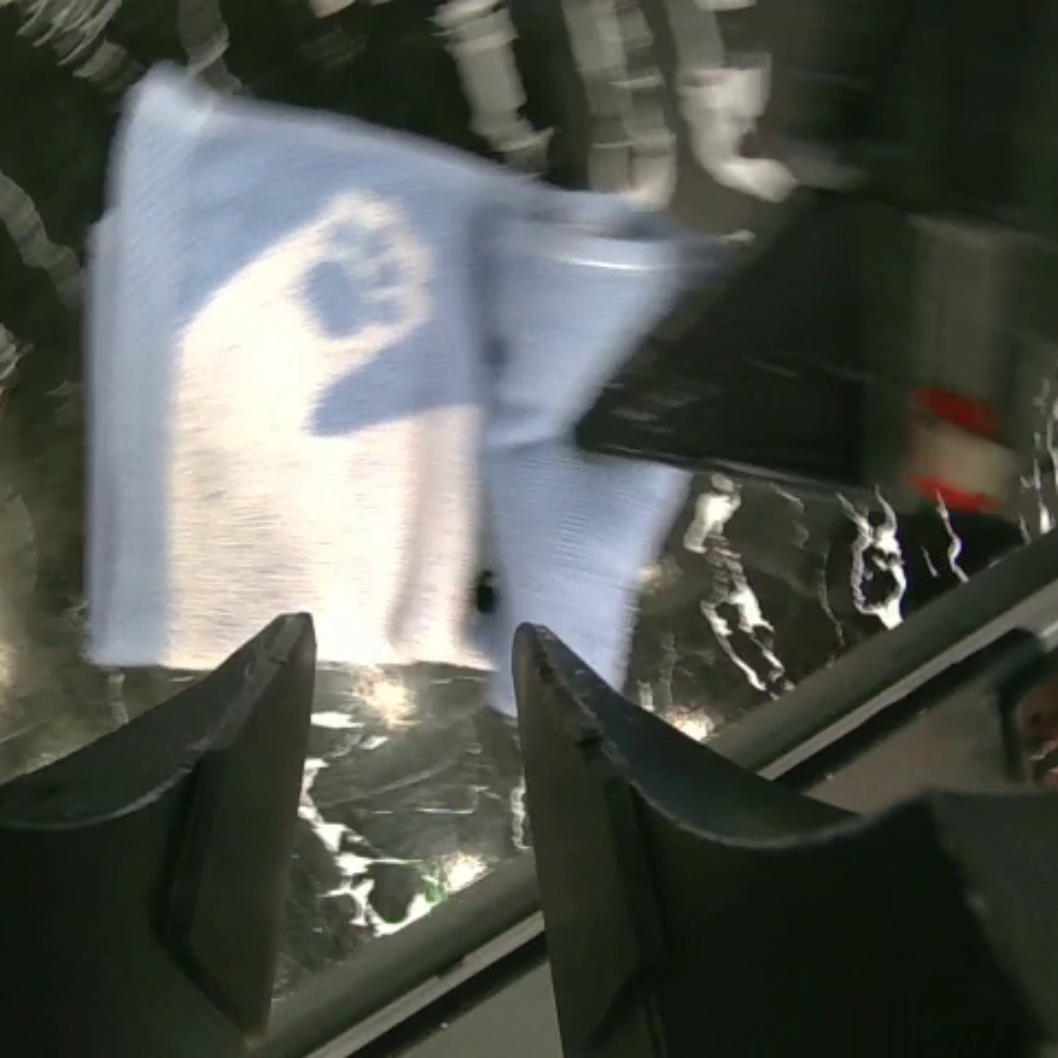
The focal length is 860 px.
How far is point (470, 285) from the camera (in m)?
0.225
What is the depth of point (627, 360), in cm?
20.1
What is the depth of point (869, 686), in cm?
32.8
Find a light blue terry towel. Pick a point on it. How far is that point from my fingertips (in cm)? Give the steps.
Where the fingertips would meet: pixel (413, 649), depth: about 14.9 cm
Light blue terry towel: pixel (340, 309), depth: about 22.0 cm
Forward = object depth - fingertip depth = 22.0 - 14.9 = 7.1 cm
Right of the fingertips: about -1.9 cm
Down from the fingertips: about -7.7 cm
Straight-line distance = sqrt(forward^2 + right^2 + down^2) = sqrt(7.1^2 + (-1.9)^2 + (-7.7)^2) = 10.6 cm
